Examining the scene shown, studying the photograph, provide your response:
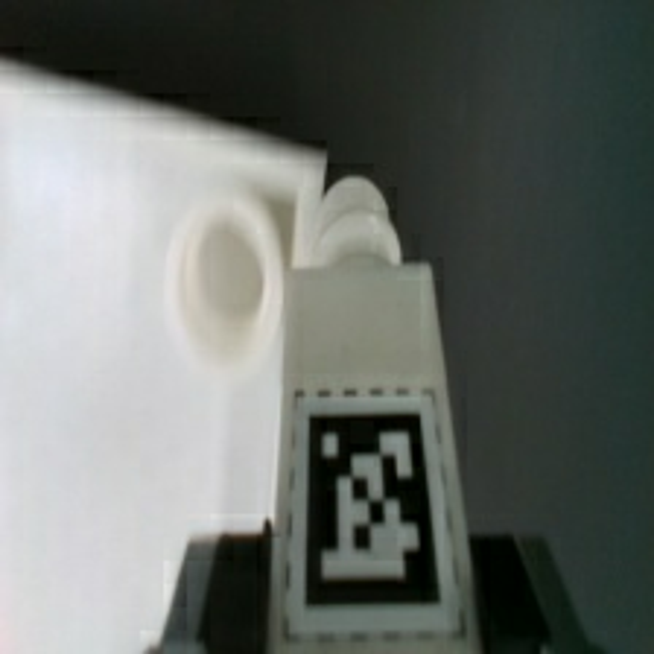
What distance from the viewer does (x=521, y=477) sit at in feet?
0.621

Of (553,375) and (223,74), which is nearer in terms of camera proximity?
(223,74)

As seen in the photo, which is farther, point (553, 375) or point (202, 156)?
point (553, 375)

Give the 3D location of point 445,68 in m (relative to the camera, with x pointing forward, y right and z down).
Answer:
(0.165, 0.040, -0.051)

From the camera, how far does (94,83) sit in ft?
0.482

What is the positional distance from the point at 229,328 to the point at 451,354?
0.276 feet

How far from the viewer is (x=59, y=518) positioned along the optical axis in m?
0.164

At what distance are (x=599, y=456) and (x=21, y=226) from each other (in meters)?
0.222

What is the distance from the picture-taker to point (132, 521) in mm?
168

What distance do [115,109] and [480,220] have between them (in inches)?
5.06

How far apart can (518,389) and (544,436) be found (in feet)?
0.056

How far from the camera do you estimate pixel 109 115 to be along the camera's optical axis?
14.9cm

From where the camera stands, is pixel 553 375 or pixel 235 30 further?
pixel 553 375

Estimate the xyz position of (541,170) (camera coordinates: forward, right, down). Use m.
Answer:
(0.174, 0.079, -0.032)

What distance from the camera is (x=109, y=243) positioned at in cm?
15.4

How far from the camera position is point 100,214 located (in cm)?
15.2

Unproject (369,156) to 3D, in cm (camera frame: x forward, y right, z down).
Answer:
(16.4, 1.3, -3.3)

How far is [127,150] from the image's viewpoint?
5.94 inches

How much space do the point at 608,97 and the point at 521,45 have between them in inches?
1.48

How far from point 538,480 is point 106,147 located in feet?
0.581

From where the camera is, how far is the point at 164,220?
0.156 meters
